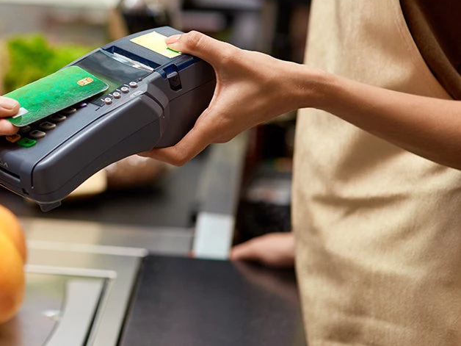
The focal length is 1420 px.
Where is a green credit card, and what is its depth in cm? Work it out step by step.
Position in the image: (54, 94)
Edge pixels: (7, 118), (97, 77)
Size in the image = sqrt((97 - 7)**2 + (118 - 77)**2) = 99 px
Real size ~ 7.3 cm
Distance from the camera = focal length * real size / size in the image = 1420 * 7.3 / 99 = 104.7 cm
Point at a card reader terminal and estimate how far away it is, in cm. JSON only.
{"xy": [104, 119], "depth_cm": 102.6}
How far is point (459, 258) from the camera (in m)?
1.119
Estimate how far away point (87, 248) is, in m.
1.412
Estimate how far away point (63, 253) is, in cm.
139.2
